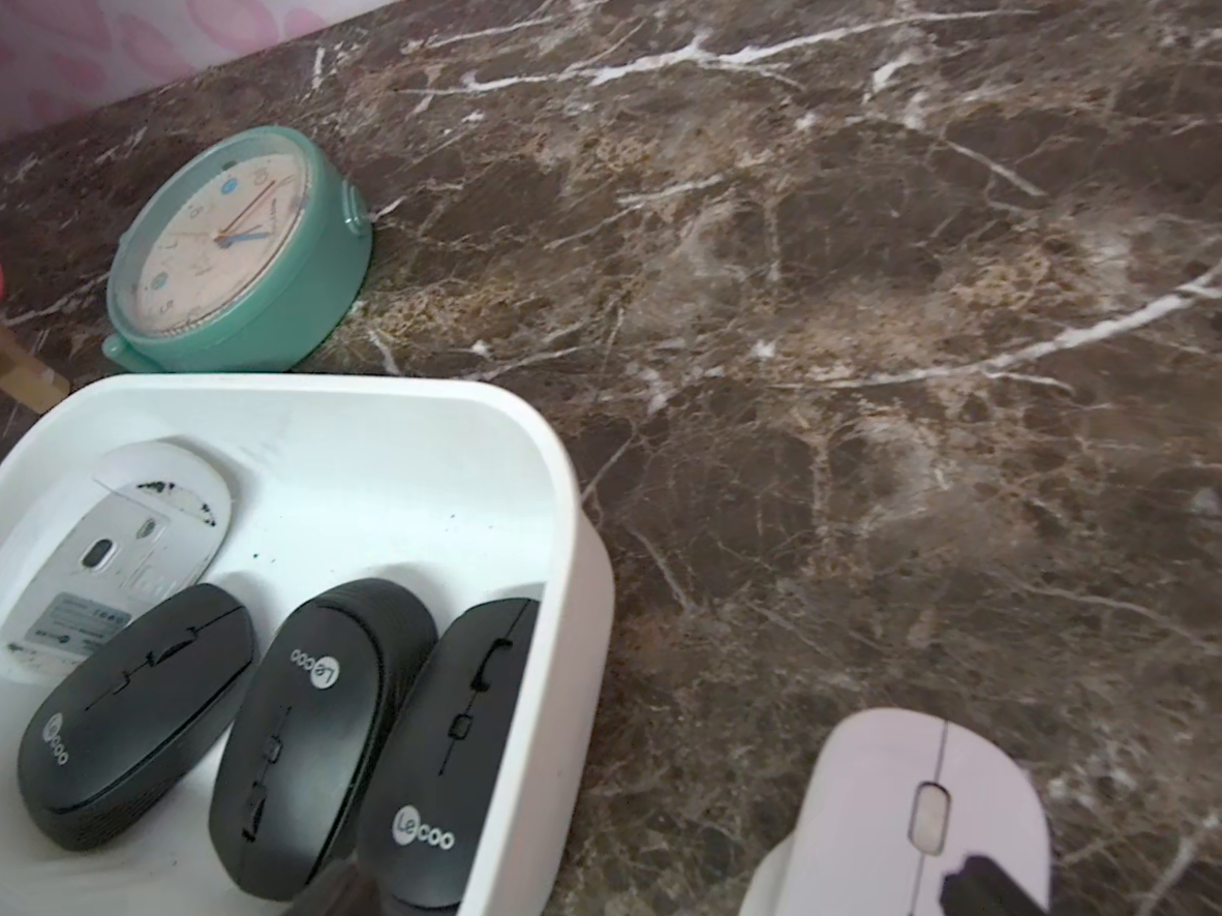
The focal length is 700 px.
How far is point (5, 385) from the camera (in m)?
0.369
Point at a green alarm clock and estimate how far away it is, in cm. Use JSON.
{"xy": [246, 248], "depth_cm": 32.2}
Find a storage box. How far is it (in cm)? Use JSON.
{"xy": [411, 481], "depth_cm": 26.0}
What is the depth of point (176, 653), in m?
0.256
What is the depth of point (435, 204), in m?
0.350
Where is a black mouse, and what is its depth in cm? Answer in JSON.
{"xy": [349, 648], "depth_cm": 22.4}
